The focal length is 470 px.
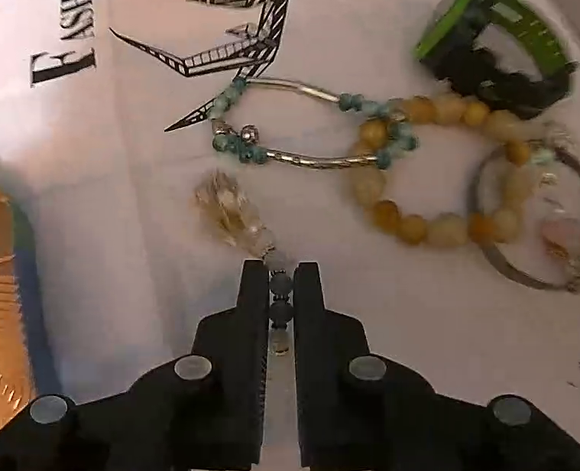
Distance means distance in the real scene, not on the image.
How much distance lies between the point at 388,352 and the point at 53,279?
4.22 inches

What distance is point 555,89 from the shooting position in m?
0.162

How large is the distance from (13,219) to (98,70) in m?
0.066

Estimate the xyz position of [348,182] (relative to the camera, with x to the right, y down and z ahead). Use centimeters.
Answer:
(2.0, -1.8, 15.9)

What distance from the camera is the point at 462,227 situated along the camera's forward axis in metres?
0.156

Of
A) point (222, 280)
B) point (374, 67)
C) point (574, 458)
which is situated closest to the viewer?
point (574, 458)

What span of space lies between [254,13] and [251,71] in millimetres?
31

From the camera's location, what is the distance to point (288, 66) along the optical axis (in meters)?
0.171

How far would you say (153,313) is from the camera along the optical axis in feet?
0.451

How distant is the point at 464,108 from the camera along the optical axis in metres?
0.166

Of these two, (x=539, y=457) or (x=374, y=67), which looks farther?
(x=374, y=67)

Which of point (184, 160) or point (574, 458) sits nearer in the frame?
point (574, 458)

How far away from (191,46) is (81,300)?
10.3cm

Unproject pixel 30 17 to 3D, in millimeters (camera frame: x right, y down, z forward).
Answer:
(-112, -89, 163)

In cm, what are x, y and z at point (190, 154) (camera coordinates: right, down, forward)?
(-3.4, -2.7, 15.5)

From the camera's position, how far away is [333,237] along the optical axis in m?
0.153

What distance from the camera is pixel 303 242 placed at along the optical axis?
15.1cm

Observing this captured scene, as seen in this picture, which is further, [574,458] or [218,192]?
[218,192]

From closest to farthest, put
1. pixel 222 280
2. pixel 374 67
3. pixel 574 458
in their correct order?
pixel 574 458 → pixel 222 280 → pixel 374 67

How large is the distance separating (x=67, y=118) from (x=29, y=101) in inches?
0.76

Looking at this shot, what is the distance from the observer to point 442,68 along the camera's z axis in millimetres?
164

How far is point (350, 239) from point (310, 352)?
7.4 centimetres

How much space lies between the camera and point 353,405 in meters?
0.073
